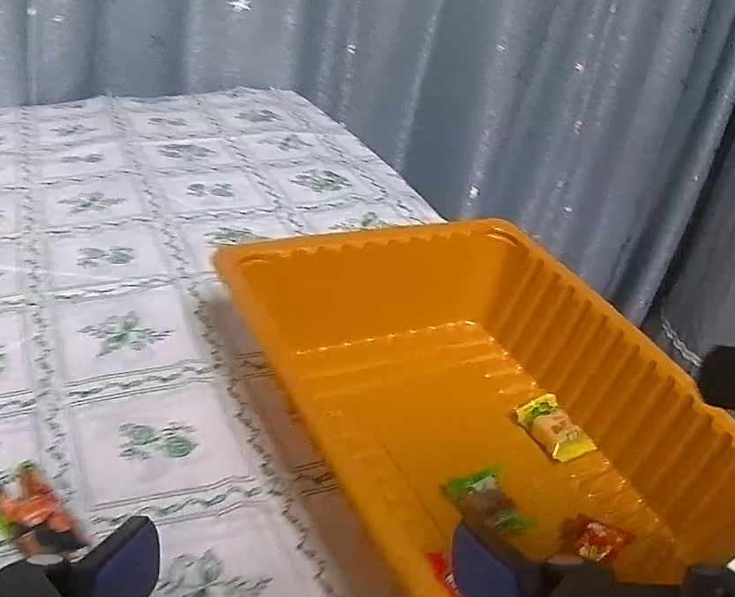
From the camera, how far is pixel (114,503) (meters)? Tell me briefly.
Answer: The estimated depth of pixel (114,503) from the camera is 0.281 m.
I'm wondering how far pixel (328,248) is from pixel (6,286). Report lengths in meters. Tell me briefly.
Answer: The actual distance between pixel (6,286) and pixel (328,248) is close to 0.214 m.
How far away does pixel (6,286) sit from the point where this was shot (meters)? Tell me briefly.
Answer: Looking through the camera, pixel (6,286) is about 0.391 m away.
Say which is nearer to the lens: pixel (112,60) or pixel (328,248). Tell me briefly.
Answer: Of pixel (112,60) and pixel (328,248), the lower depth value goes to pixel (328,248).
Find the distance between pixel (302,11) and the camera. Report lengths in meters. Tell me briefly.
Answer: From the lens, pixel (302,11) is about 0.799 m away.
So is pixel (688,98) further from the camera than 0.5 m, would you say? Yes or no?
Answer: yes
